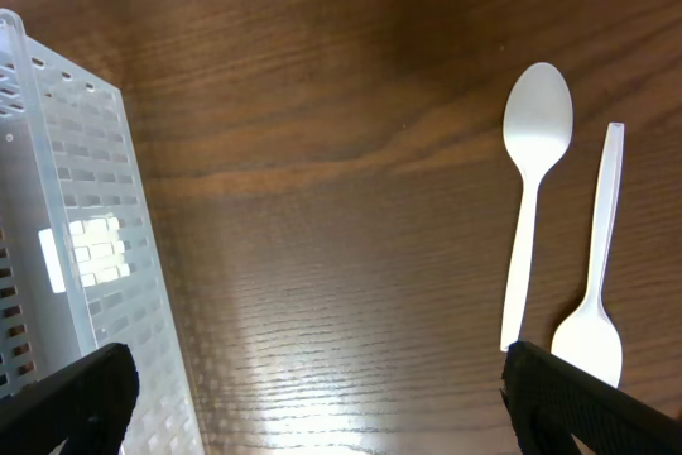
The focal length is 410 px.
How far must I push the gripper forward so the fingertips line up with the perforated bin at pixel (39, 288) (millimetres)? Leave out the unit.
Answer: 169
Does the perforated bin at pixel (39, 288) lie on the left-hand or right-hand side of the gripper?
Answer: left
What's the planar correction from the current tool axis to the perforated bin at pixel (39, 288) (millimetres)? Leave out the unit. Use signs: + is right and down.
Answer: (-193, 88)
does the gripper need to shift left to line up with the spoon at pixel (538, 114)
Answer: No.
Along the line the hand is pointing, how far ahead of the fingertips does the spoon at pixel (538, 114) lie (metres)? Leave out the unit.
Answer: 0.166
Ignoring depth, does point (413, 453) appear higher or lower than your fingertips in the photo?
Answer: Lower.
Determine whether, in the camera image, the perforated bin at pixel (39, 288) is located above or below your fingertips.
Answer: Above.
